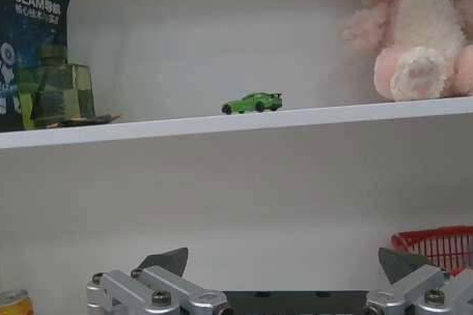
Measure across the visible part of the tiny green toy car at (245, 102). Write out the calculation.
True size ≈ 7.9 cm
Edge pixels: (223, 104), (282, 100)
Size in pixels = sqrt((282 - 223)^2 + (104 - 100)^2) = 59 px
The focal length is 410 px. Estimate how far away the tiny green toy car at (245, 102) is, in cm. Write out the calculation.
Depth = focal length * true size / size in pixels = 410 * 7.9 / 59 = 54.9 cm
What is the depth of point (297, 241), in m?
0.73
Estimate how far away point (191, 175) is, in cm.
72.1
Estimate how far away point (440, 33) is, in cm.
54.3
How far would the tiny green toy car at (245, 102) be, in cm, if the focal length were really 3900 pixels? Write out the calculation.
Depth = focal length * true size / size in pixels = 3900 * 7.9 / 59 = 522.2 cm
